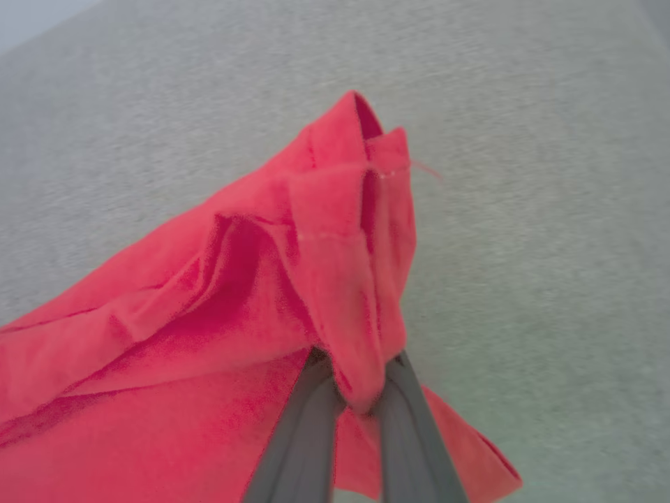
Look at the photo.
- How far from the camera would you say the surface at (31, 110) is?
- 24.0 centimeters.
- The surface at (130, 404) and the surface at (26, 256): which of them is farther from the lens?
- The surface at (26, 256).
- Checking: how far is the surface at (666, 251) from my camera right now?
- 14.0 centimeters.
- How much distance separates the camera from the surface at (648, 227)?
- 14.4 centimeters.
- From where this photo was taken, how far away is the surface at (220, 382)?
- 15.2 centimeters.
